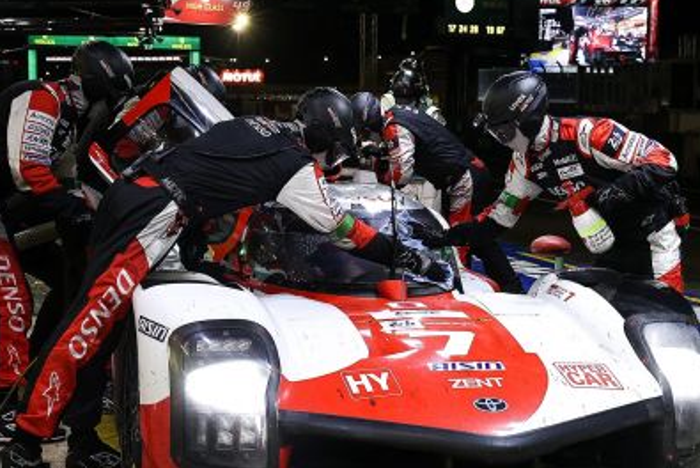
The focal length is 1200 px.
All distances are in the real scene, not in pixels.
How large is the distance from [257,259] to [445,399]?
1.68m

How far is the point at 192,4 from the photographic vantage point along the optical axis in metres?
24.6

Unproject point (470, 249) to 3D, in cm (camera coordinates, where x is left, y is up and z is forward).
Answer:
(-87, -11, 866)

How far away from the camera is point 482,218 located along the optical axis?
7.86 m

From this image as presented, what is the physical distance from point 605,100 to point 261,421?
31.3 meters

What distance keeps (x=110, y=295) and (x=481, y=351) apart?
1514mm

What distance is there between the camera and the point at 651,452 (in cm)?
446

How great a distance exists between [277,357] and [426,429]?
1.99 feet

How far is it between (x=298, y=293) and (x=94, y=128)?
5.24ft

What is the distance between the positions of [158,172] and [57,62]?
57.2ft

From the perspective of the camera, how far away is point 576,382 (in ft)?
14.6

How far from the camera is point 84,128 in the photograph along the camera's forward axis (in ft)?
20.3

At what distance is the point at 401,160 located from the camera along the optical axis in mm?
8931

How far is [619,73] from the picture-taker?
3307 cm

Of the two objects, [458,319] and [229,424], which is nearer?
[229,424]

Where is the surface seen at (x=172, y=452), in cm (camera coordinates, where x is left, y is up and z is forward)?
(61, -75, 414)

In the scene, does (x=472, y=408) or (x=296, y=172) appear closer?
(x=472, y=408)

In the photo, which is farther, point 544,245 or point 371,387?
point 544,245

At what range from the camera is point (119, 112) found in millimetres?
6590

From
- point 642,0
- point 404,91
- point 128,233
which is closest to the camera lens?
point 128,233

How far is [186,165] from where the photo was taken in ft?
16.6

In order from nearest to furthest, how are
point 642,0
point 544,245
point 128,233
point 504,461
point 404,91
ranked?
1. point 504,461
2. point 128,233
3. point 544,245
4. point 404,91
5. point 642,0

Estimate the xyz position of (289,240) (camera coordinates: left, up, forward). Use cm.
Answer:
(28, -3, 558)
